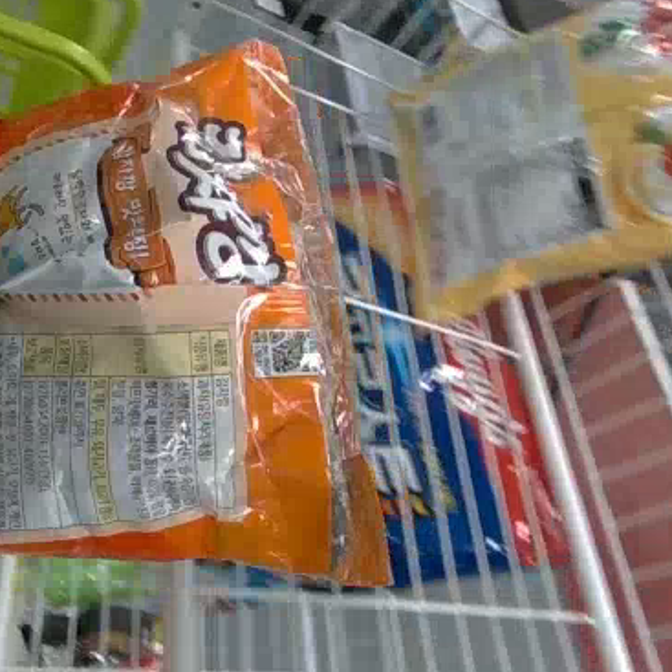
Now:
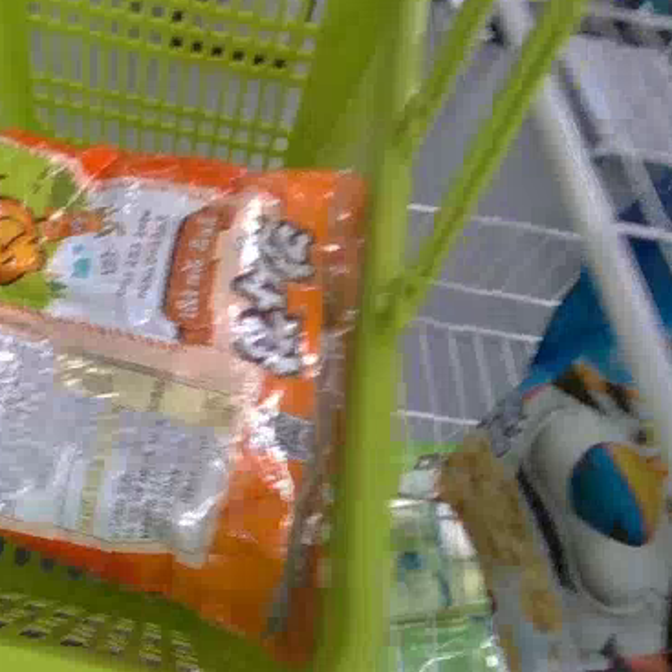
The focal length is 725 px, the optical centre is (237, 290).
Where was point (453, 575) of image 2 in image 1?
hidden
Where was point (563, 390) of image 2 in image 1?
hidden
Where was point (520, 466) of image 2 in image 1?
hidden
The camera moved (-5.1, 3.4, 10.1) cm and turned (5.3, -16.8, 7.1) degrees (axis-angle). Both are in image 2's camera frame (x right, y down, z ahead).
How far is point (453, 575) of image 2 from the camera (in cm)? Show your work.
Same point in image 1: hidden, so can't triangulate
Depth by eye ≈ 67.3 cm
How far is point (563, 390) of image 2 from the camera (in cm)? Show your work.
Same point in image 1: hidden, so can't triangulate
Depth by eye ≈ 41.5 cm
